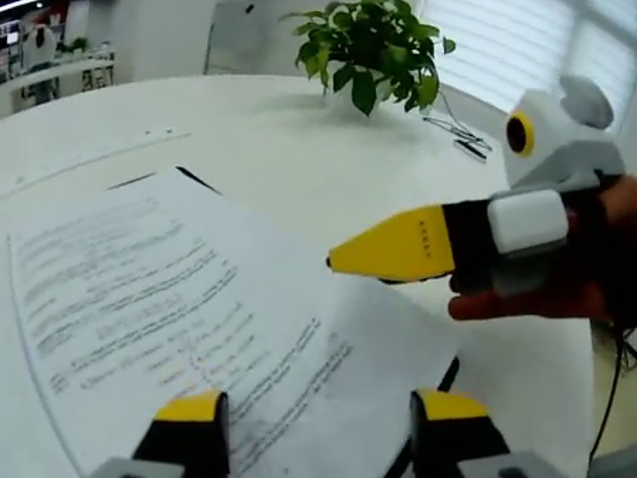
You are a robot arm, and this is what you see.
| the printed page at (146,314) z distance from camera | 14 centimeters. |
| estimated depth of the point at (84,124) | 38 centimeters. |
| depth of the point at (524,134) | 14 centimeters. |
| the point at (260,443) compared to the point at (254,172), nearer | The point at (260,443). |
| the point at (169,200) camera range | 23 centimeters. |
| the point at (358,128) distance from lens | 59 centimeters. |
